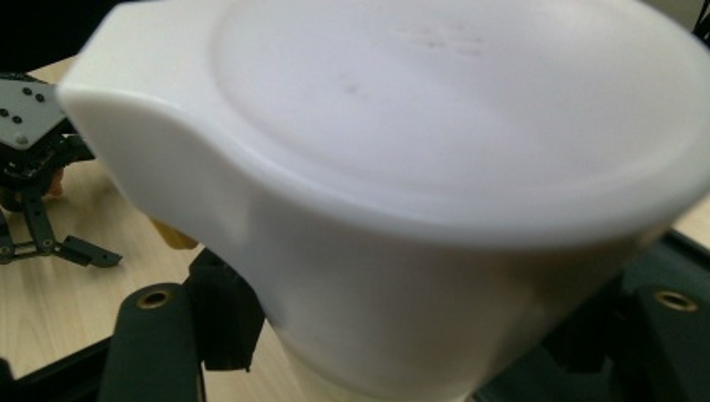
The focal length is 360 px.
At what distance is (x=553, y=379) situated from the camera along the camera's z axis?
8.68 inches

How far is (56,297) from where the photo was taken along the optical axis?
0.279 m

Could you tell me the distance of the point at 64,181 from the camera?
35.9 cm

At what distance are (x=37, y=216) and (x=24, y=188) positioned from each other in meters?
0.024

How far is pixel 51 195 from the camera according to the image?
337 mm

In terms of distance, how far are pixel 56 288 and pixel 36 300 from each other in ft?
0.047

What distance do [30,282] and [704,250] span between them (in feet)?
1.669

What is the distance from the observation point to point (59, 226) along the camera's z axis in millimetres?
324

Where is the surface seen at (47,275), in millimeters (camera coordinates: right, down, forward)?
(-247, 59, 291)

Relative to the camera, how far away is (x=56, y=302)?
0.908 feet

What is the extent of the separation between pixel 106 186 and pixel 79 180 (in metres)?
0.032

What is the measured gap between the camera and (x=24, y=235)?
31.1 cm

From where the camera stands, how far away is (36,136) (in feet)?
0.806

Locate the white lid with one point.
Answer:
(436,143)

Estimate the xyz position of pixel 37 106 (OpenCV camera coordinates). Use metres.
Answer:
(-0.215, -0.065, 0.245)
